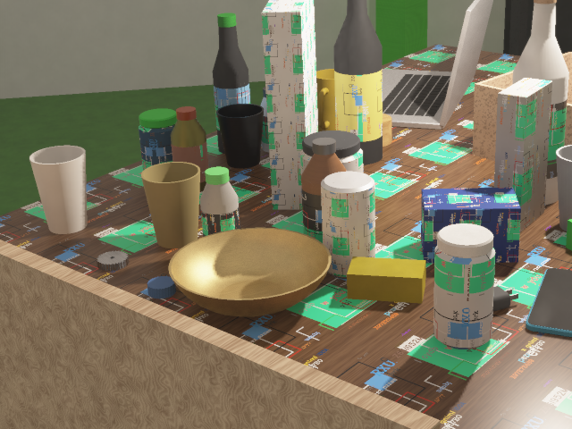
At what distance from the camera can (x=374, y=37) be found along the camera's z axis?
1537mm

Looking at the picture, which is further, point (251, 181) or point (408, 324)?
point (251, 181)

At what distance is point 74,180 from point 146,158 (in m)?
0.21

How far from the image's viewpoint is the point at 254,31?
467.7 cm

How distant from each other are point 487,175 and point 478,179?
2.1cm

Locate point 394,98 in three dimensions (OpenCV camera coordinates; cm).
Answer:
(20.7, -22.1, 188.2)

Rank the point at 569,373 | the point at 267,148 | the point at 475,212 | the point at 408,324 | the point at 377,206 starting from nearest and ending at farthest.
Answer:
the point at 569,373, the point at 408,324, the point at 475,212, the point at 377,206, the point at 267,148

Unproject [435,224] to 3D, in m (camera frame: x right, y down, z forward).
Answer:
(0.188, 0.013, 1.241)

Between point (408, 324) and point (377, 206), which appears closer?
point (408, 324)

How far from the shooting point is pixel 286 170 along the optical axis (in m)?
1.42

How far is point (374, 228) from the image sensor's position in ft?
4.02

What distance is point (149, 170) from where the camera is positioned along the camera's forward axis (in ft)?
4.41

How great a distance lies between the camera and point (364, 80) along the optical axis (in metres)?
1.54

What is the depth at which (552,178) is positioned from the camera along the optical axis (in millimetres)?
1404

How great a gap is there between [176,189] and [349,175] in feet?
0.77

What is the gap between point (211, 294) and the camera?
1202 mm

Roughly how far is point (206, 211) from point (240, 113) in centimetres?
41.1
